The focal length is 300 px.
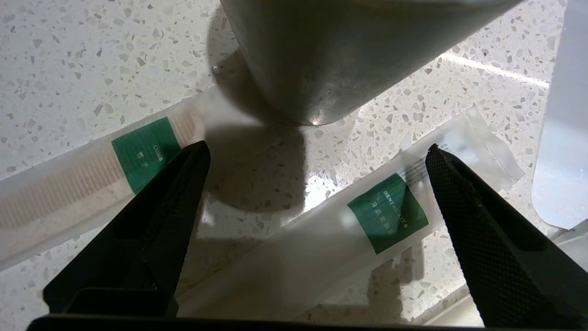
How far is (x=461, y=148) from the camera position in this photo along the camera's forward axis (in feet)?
0.465

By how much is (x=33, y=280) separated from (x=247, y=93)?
13.3 cm

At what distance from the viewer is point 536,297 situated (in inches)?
2.56

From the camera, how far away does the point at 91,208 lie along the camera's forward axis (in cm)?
13.8

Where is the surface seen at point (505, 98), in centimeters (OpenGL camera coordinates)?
(11.1, 3.7, -15.2)

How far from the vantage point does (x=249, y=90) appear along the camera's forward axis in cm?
14.7

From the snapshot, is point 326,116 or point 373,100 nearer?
point 326,116

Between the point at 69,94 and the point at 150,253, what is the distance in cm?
11.5

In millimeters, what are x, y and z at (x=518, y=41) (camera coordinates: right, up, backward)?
(119, 67, -154)

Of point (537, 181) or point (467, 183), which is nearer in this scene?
point (467, 183)

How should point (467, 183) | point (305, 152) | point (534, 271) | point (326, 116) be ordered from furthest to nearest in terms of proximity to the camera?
1. point (305, 152)
2. point (326, 116)
3. point (467, 183)
4. point (534, 271)

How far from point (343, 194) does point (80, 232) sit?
125 millimetres

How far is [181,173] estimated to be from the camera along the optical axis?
0.100 meters

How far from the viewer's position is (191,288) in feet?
0.447

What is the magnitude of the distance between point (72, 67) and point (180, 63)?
0.171ft

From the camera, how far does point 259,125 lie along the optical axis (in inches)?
5.73

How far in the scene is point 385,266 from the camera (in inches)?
5.62
